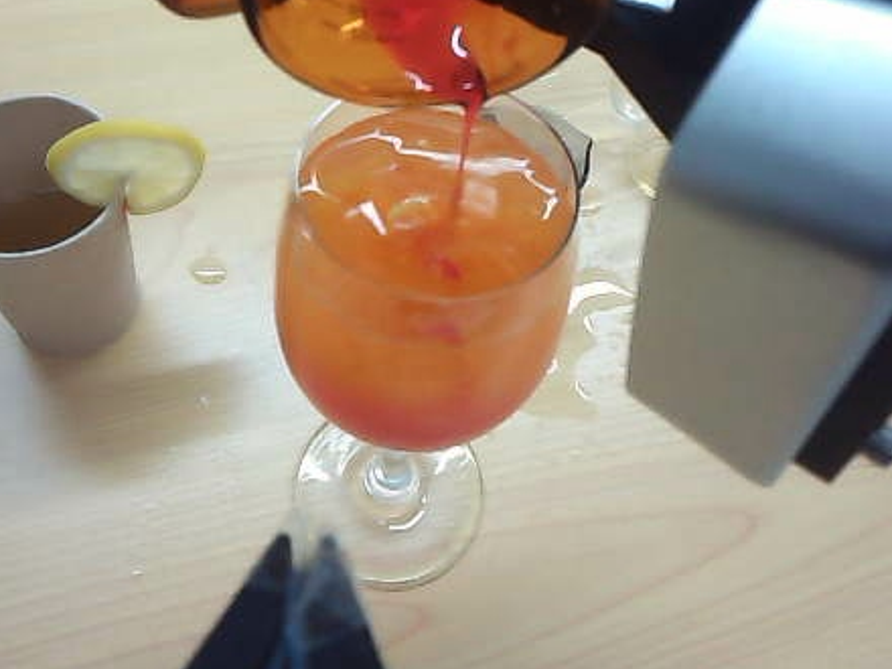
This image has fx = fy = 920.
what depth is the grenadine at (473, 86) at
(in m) Somewhere near 0.16 m.
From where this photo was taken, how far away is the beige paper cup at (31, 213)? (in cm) Depth: 39 cm.
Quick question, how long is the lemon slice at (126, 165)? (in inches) It comes to about 2 in.
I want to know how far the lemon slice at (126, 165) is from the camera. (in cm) Roughly 33 cm.
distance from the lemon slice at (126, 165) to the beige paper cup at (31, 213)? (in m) ~0.08 m
